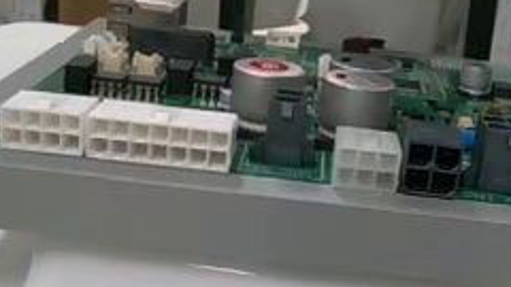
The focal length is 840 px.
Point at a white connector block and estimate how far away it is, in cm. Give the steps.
Location: (356, 158)
Edge pixels: (332, 155), (400, 163)
Span in pixels = √((400 − 332)² + (163 − 155)²) = 68 px
Physical span ≈ 1.5 cm
Depth = focal length × physical span / span in pixels = 840 × 1.5 / 68 = 18.5 cm
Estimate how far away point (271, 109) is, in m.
0.19
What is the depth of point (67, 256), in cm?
18.8
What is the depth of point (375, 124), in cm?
19.8
